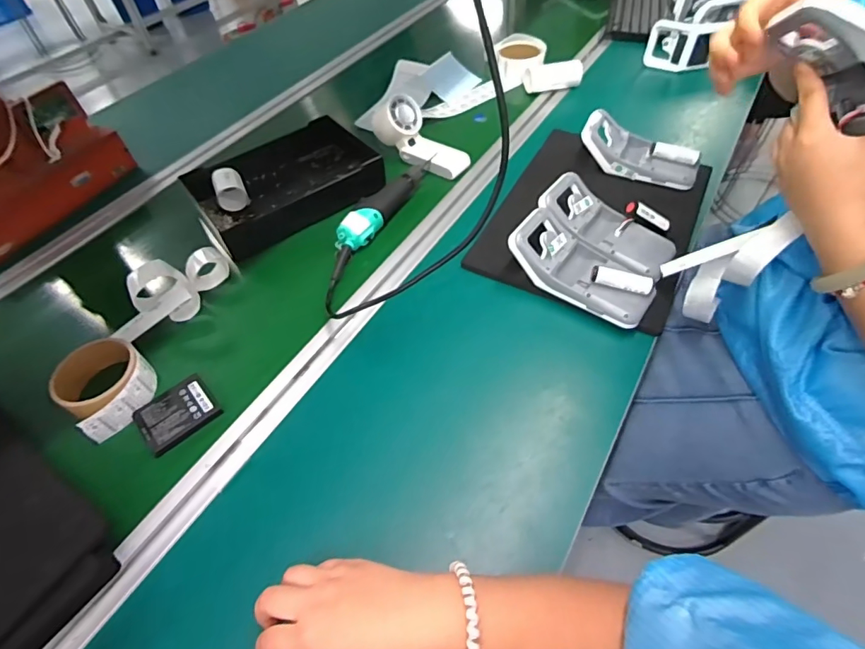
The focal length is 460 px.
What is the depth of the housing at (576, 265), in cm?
54.7
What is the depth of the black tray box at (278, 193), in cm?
71.0
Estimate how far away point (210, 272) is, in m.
0.59
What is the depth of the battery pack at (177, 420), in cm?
49.1
